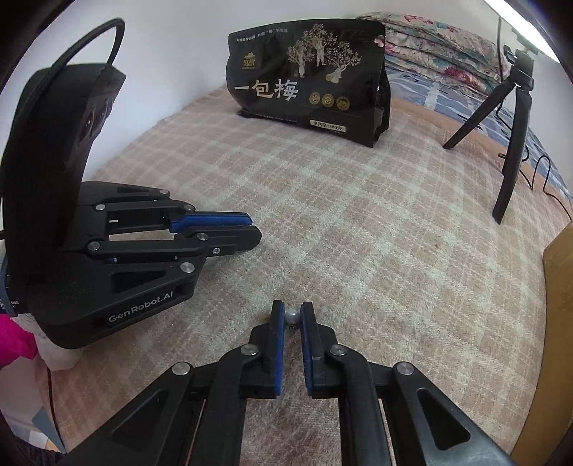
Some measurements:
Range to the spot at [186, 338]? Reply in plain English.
Somewhere near 12.6 cm.
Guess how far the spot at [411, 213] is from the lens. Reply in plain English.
Looks like 16.3 cm.
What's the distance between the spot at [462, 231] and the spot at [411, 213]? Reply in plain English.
About 5.3 cm, straight-line.
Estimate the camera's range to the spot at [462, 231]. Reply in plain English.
About 14.7 cm from the camera.
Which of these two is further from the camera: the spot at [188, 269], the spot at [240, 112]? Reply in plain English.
The spot at [240, 112] lies farther out.
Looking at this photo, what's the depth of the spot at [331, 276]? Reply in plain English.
About 14.0 cm.
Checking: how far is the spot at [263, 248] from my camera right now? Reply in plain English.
Approximately 15.8 cm.
